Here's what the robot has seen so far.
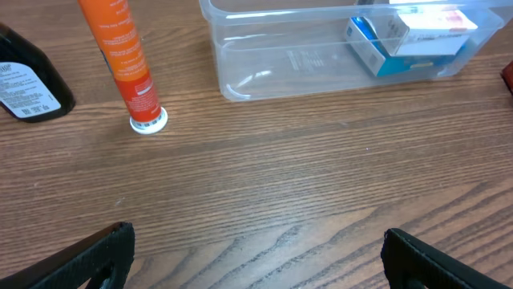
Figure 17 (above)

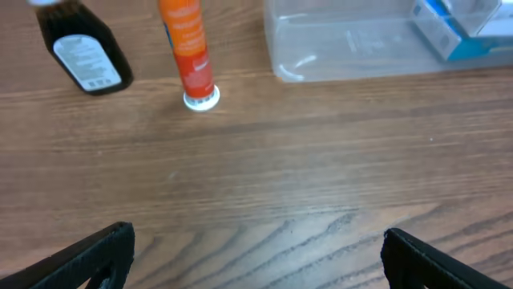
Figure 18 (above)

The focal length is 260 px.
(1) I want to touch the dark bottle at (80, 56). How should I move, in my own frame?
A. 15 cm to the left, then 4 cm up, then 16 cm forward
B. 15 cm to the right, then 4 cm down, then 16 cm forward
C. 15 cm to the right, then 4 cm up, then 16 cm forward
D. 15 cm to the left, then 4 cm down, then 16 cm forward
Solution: A
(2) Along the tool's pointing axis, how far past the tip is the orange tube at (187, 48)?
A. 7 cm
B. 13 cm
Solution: B
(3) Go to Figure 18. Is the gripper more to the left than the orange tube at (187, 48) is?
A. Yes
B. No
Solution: B
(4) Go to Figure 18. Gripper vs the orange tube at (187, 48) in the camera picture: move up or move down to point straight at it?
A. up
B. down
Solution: A
